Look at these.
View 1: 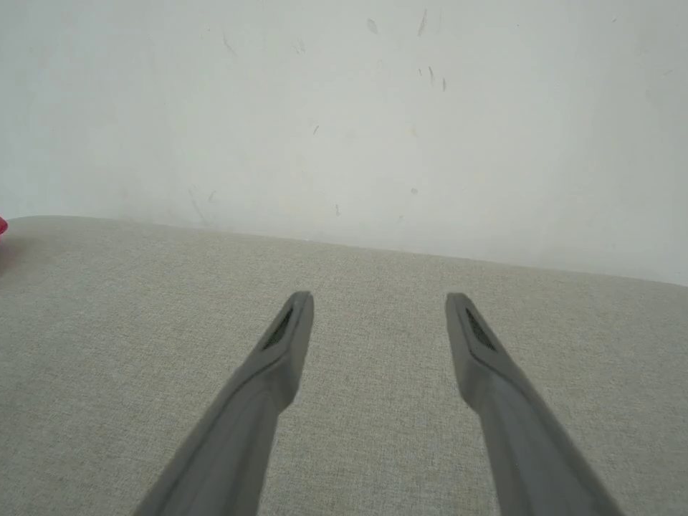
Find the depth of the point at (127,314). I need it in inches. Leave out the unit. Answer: 13.6
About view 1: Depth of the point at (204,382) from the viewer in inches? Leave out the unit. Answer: 11.0
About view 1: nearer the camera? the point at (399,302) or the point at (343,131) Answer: point at (399,302)
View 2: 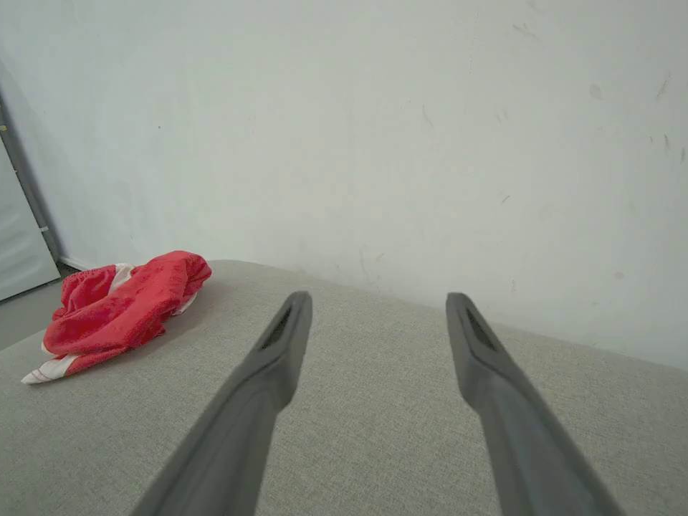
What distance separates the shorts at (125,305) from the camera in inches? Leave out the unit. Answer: 16.6
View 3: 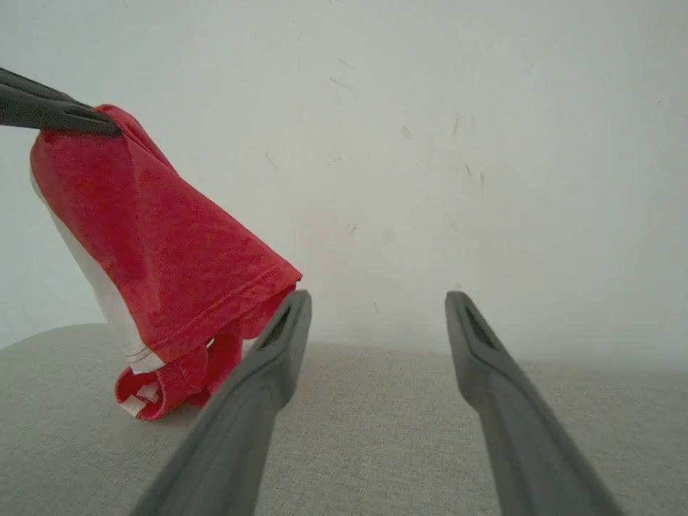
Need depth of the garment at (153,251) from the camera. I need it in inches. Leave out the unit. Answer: 9.4
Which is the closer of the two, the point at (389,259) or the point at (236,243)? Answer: point at (236,243)
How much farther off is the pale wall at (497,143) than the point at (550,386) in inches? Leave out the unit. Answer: 3.3
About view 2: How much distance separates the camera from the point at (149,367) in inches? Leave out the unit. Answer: 14.5
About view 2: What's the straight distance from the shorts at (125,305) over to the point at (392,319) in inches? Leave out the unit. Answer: 12.0
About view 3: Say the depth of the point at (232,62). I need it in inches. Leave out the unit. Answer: 19.6
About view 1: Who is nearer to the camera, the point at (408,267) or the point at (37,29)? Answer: point at (408,267)
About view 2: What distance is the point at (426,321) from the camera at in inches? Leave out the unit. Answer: 16.3
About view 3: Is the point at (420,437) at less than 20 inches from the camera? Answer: Yes.
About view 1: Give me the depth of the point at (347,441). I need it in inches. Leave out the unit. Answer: 9.4
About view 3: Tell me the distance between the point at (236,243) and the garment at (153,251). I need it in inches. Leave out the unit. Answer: 2.0
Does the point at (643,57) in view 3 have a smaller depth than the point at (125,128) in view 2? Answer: Yes.
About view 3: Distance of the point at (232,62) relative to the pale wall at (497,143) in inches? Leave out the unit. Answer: 14.7
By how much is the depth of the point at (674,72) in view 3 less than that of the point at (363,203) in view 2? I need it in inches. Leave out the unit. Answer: 10.2
